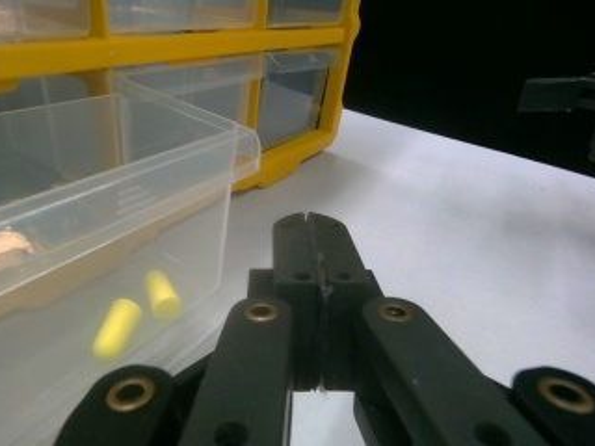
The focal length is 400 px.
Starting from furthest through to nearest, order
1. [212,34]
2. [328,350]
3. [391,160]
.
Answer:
[391,160], [212,34], [328,350]

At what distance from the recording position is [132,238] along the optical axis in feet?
0.412

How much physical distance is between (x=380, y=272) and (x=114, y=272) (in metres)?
0.176

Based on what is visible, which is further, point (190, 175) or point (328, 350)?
point (190, 175)

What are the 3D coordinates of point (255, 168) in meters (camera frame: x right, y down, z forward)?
(-0.015, -0.020, 0.145)

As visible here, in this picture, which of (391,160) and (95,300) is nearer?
(95,300)

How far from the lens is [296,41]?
0.300m

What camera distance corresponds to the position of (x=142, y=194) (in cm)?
10.7

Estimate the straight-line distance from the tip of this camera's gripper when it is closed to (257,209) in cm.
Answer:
19.4

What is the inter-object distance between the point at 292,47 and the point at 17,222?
261mm

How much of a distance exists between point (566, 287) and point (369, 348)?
0.895 ft

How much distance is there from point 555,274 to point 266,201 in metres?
0.212

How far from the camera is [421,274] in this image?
0.269 meters

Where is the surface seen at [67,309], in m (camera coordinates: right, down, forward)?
(-0.071, 0.027, 0.119)

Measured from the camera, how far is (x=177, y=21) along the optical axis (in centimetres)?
21.3

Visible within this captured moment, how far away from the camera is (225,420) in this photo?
0.048 meters

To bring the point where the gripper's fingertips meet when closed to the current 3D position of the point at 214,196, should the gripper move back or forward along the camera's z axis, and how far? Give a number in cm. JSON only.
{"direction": "forward", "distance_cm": 3.8}

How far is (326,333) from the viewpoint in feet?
0.254

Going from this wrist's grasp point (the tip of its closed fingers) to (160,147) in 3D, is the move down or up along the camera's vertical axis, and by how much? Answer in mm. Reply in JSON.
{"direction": "up", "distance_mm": 40}

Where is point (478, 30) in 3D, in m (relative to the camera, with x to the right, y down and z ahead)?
(0.335, -0.358, 0.773)

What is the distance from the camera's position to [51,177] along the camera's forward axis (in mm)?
170

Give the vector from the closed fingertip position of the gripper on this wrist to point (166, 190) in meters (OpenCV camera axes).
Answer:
(-0.039, -0.016, 0.001)

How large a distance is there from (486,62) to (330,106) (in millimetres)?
538

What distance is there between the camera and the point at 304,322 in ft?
0.253

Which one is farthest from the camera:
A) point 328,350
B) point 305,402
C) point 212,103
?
point 212,103

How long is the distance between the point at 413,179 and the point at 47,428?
13.84 inches
